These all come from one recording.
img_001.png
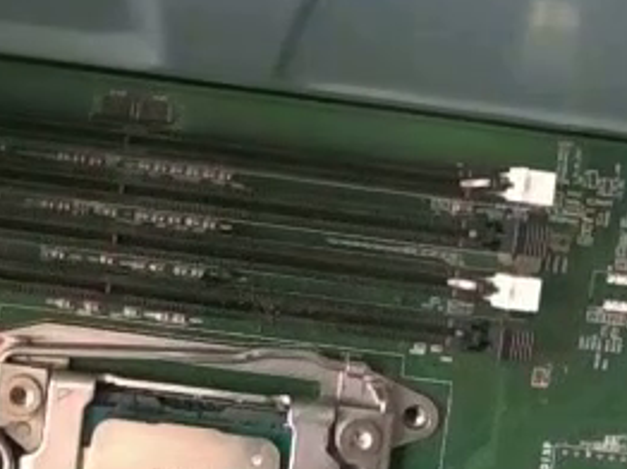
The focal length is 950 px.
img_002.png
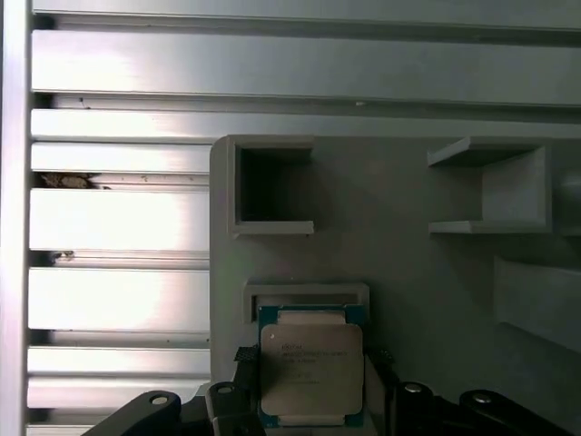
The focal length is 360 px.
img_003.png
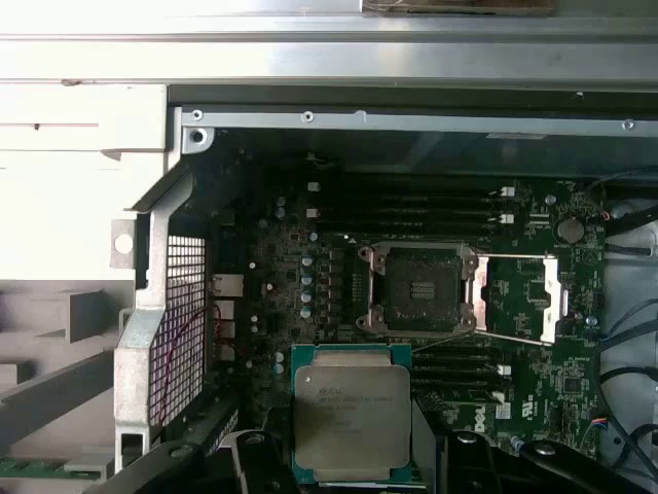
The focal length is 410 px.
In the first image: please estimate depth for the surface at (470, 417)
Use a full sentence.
The surface at (470, 417) appears at a camera distance of 20.7 centimetres.
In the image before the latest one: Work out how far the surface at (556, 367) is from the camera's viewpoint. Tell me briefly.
The depth at the surface at (556, 367) is 17.9 centimetres.
